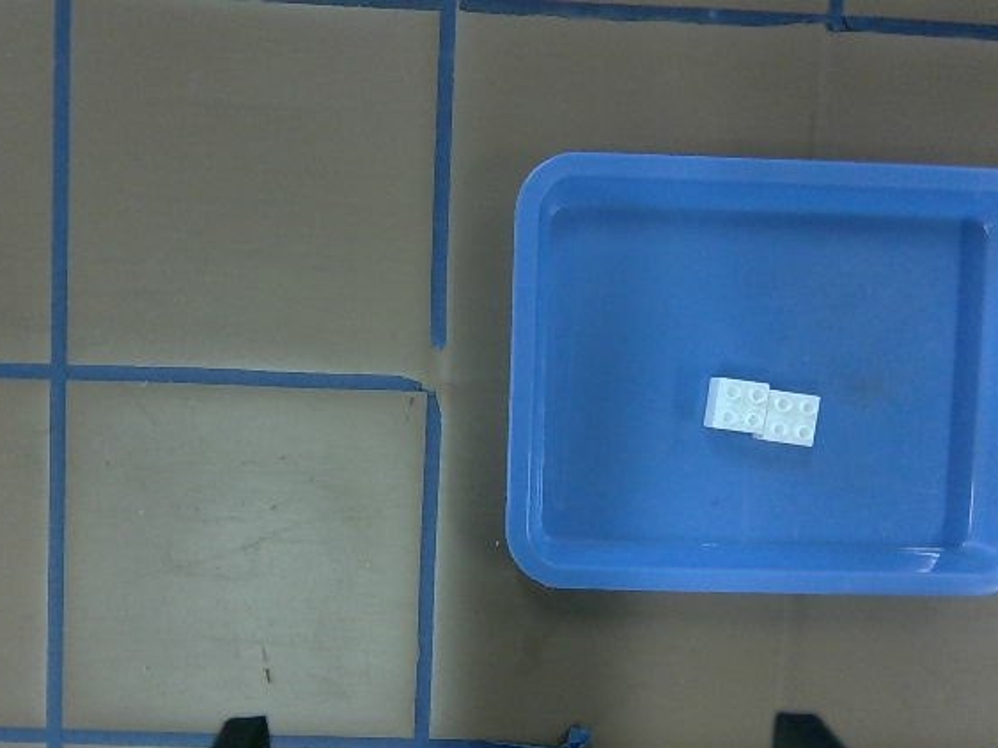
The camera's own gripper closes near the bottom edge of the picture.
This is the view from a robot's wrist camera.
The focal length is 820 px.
Tell me whether the hand should shift up or down, as the wrist camera sees it, to point at the block at <734, 406>.
=> Up
side-to-side offset of the block at <734, 406> from fingertips
Round it.
=> 16 centimetres right
How far ahead of the fingertips, along the gripper's axis, is the block at <734, 406>? Round it.
=> About 36 centimetres
